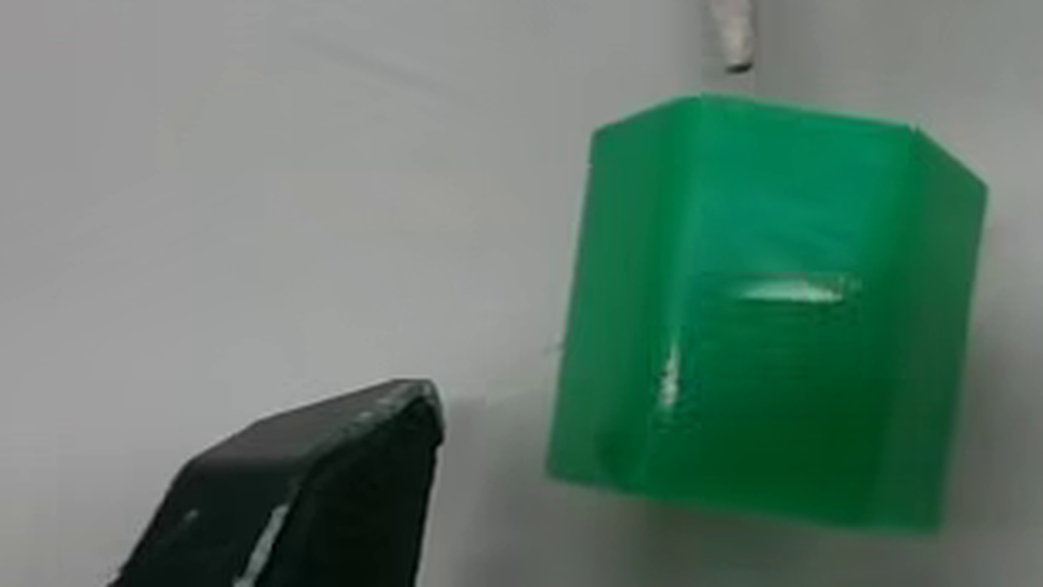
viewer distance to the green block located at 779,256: 9.0 cm
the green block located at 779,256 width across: 3.0 cm
